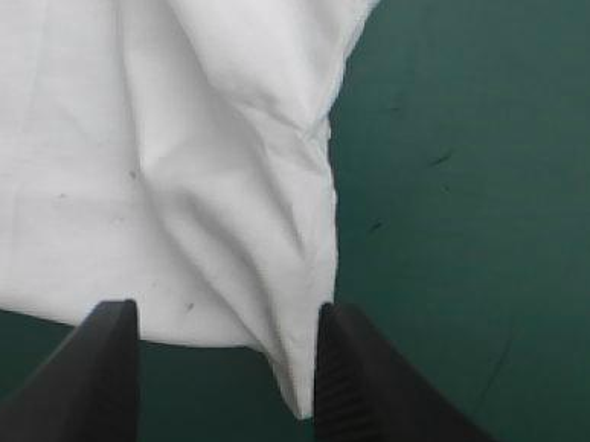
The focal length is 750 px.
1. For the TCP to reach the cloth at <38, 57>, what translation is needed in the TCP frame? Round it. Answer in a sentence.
The cloth at <38, 57> is 7 cm left, 1 cm up and 16 cm forward.
